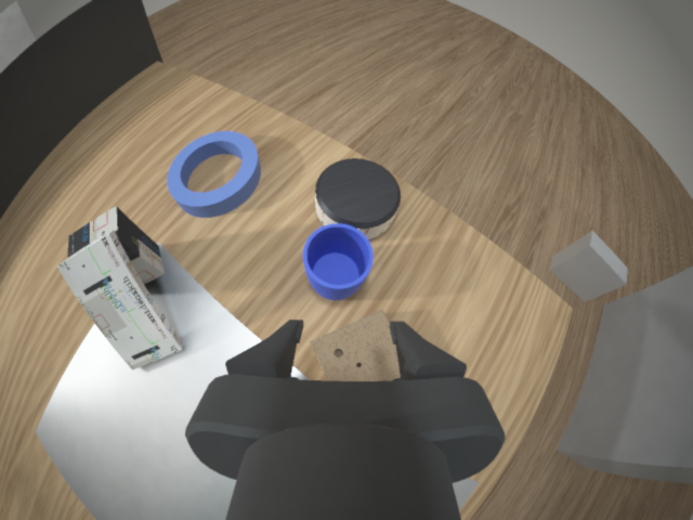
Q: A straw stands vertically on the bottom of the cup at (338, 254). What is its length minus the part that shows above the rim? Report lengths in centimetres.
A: 4.8cm
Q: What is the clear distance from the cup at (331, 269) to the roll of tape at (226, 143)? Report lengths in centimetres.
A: 10.3cm
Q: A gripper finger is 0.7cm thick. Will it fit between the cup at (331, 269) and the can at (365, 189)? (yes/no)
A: yes
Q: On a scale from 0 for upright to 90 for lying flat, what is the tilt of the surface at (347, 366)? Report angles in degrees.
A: 90°
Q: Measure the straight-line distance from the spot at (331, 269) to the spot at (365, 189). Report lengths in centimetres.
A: 8.4cm
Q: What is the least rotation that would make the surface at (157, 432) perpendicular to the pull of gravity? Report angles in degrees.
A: 0°
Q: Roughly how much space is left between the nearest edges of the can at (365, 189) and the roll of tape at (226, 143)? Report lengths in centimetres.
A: 7.1cm
